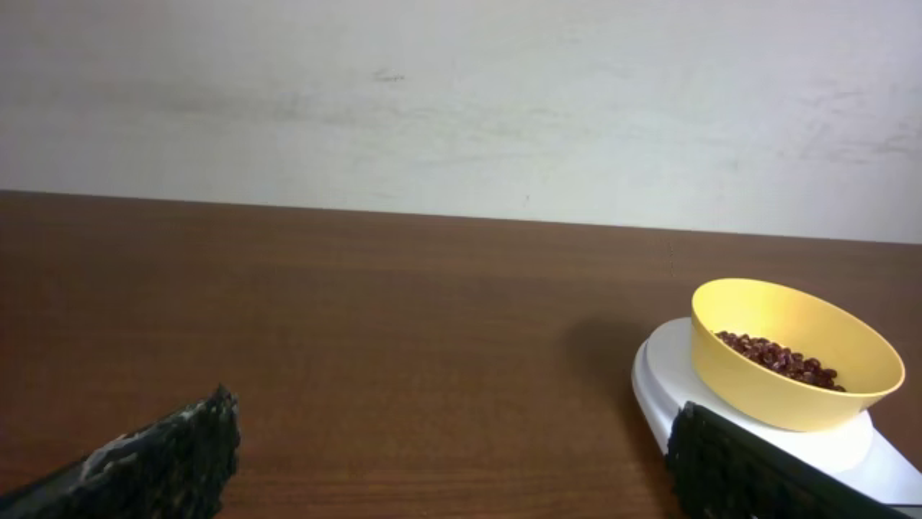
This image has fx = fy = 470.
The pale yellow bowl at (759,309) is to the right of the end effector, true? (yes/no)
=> Yes
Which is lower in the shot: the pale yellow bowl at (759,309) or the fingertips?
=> The fingertips
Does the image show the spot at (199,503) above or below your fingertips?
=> Below
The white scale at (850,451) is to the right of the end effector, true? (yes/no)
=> Yes
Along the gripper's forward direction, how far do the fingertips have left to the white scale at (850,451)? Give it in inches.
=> 5.3 in
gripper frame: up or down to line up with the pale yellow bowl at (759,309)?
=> Down
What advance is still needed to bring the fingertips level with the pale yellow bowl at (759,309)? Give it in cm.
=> 23.6 cm
